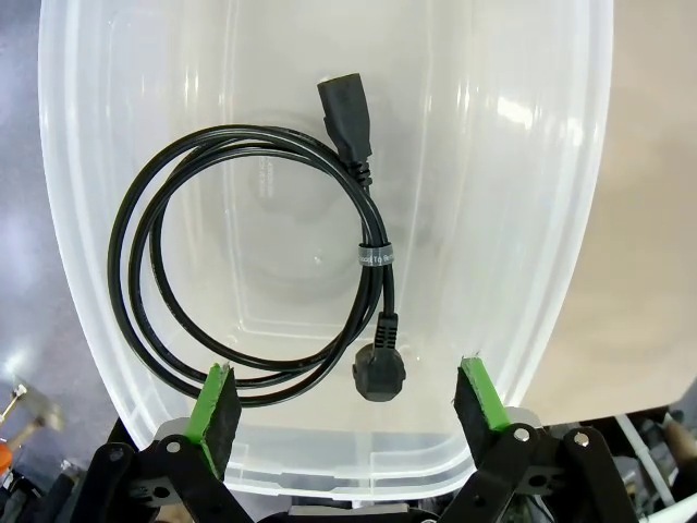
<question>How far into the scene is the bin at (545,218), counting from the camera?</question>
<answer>approx. 0.150m</answer>
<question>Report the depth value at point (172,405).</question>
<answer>approx. 0.223m</answer>
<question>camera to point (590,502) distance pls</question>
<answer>approx. 0.069m</answer>
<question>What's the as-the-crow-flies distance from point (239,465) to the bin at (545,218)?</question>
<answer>approx. 0.219m</answer>
